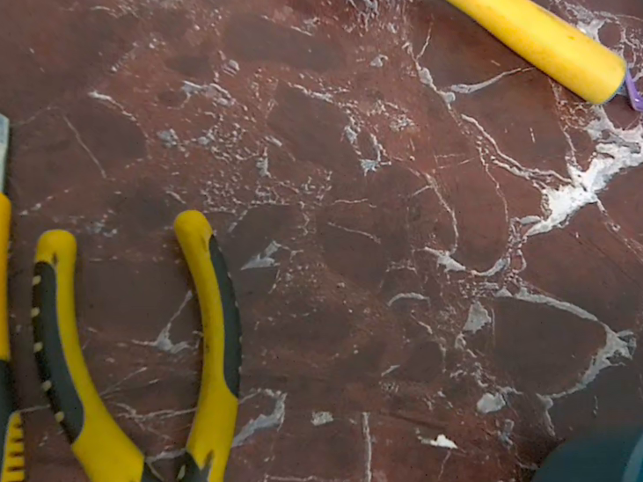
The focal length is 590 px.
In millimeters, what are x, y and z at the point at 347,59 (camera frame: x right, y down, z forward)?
(12, -77, 261)

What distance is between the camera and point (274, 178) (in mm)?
234

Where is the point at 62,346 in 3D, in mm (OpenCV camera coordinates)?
(-76, 29, 180)

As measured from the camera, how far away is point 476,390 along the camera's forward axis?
0.782 ft

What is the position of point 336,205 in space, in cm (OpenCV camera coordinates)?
(0.6, -1.4, 23.9)

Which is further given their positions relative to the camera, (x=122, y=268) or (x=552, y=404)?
(x=552, y=404)

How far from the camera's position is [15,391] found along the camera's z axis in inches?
7.39

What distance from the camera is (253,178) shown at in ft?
0.757

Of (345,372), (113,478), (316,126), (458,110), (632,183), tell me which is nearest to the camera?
(113,478)

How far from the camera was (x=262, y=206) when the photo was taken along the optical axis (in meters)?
0.229

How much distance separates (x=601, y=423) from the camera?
0.829ft

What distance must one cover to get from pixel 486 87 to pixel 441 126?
0.037 metres

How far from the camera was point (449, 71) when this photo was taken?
0.911ft

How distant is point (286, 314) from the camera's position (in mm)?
221

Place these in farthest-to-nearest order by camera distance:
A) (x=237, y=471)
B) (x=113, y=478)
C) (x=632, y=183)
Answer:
(x=632, y=183) > (x=237, y=471) > (x=113, y=478)

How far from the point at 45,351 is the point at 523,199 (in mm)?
204

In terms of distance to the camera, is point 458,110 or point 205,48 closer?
point 205,48

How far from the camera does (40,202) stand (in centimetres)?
20.4

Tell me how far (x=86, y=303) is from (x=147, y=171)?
0.159 feet

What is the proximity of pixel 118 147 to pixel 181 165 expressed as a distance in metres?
0.023

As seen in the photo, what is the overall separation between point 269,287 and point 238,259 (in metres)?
0.015

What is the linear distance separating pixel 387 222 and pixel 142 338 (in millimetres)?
104

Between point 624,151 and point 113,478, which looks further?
point 624,151
